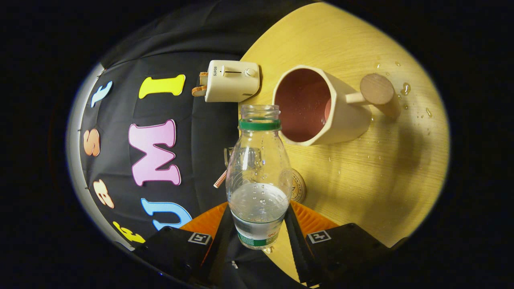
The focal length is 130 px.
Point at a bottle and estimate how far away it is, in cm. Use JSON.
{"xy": [259, 175], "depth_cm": 9.2}
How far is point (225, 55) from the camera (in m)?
0.652
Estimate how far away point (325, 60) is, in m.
0.147
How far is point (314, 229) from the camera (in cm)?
7.7
